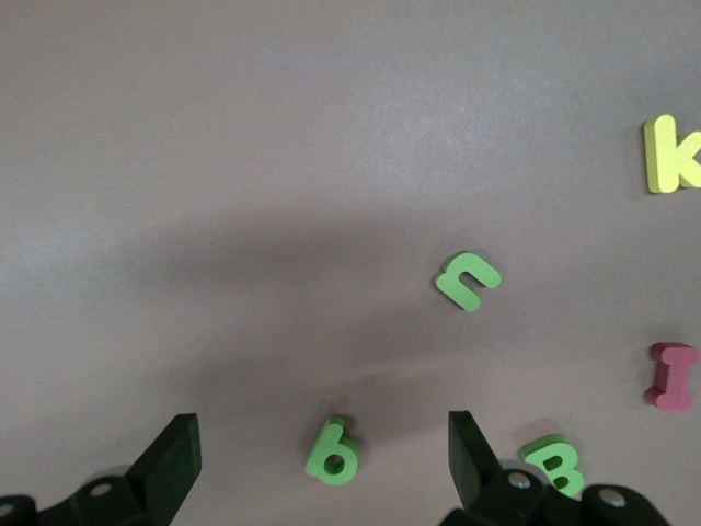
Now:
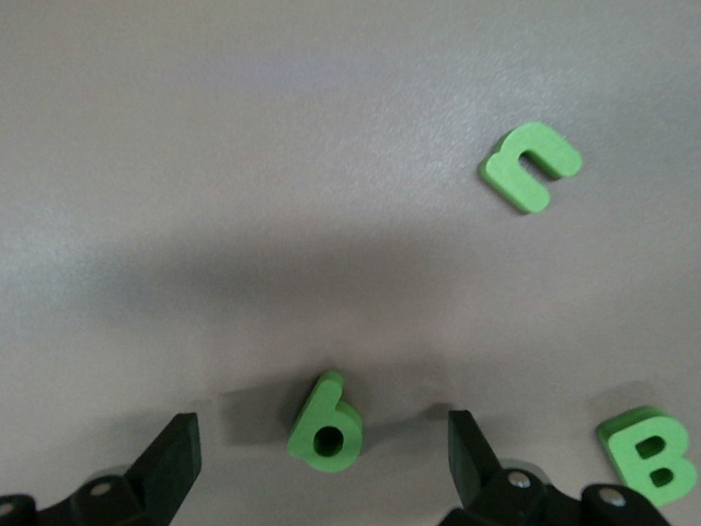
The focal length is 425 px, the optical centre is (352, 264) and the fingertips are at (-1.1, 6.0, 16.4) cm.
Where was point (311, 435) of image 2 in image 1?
[322, 460]
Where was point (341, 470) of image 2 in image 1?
[344, 483]
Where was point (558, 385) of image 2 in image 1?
[492, 421]
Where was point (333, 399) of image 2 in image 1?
[337, 435]
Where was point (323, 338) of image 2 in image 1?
[329, 392]
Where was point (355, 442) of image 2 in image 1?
[353, 464]
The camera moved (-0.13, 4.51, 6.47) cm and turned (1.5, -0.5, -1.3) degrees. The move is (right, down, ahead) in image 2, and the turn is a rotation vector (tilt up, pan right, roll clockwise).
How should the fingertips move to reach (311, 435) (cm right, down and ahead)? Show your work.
In image 1: (322, 460)
Lens distortion: small
With the camera's turn undone = (322, 460) rotated by (-1.5, 0.5, 1.3) degrees = (321, 473)
Parallax in y = 473 - 435 = 38 px
Pixels from centre = 473 - 264 = 209 px
Depth = (focal length * move down - pixels from centre * move ahead) / parallax = (425 * 4.51 - 209 * 6.47) / 38 = (1916.75 - 1352.23) / 38 = 564.52 / 38 = 14.9 cm
Right of the camera = (x - centre x) * depth / focal length = (311 - 352) * 14.9 / 425 = -1.4 cm
Down from the camera = (y - centre y) * depth / focal length = (435 - 264) * 14.9 / 425 = 6.0 cm
Offset = (right, down, depth) - fingertips = (-1.4, 6.0, 14.9) - (-1.1, 6.0, 16.4) = (-0.3, 0.0, -1.5) cm
Would the fingertips close on that exact spot? yes
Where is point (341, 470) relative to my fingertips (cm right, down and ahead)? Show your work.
In image 1: (344, 483)
Lens distortion: small
With the camera's turn undone = (344, 483) rotated by (-1.5, 0.5, 1.3) degrees = (342, 497)
Parallax in y = 497 - 470 = 27 px
Pixels from centre = 497 - 264 = 233 px
Depth = (focal length * move down - pixels from centre * move ahead) / parallax = (425 * 4.51 - 233 * 6.47) / 27 = (1916.75 - 1507.51) / 27 = 409.24 / 27 = 15.2 cm
Right of the camera = (x - centre x) * depth / focal length = (341 - 352) * 15.2 / 425 = -0.4 cm
Down from the camera = (y - centre y) * depth / focal length = (470 - 264) * 15.2 / 425 = 7.4 cm
Offset = (right, down, depth) - fingertips = (-0.4, 7.4, 15.2) - (-1.1, 6.0, 16.4) = (0.7, 1.4, -1.2) cm
Would the fingertips close on that exact spot? maybe
